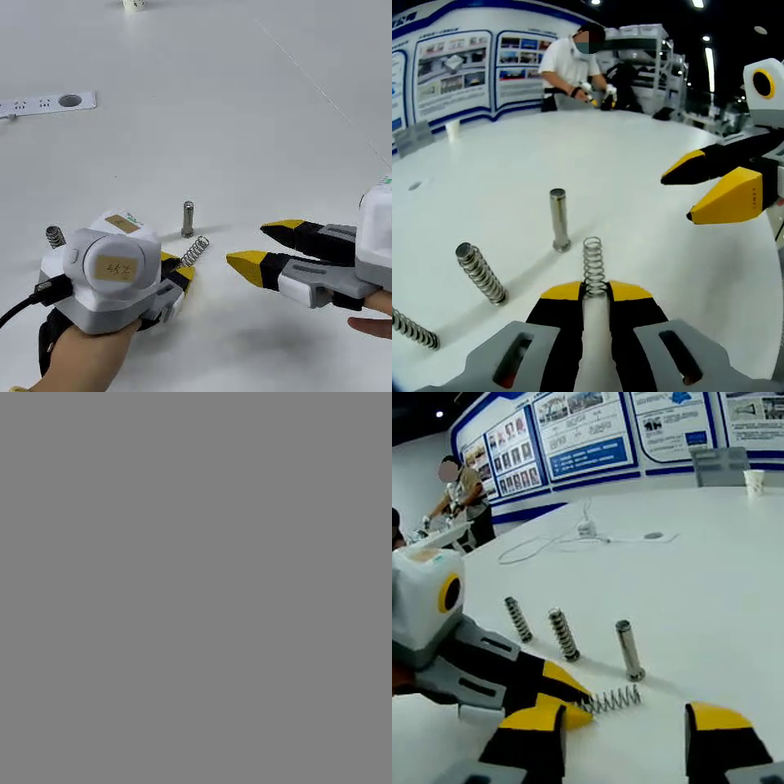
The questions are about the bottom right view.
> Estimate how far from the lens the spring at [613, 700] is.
roughly 195 millimetres
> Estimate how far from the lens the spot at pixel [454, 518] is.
roughly 2351 millimetres
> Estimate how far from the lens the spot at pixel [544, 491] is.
roughly 3145 millimetres
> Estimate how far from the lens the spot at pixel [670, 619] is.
roughly 275 millimetres
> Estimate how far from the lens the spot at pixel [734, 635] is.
roughly 222 millimetres
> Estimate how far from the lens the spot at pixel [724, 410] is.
roughly 1464 millimetres
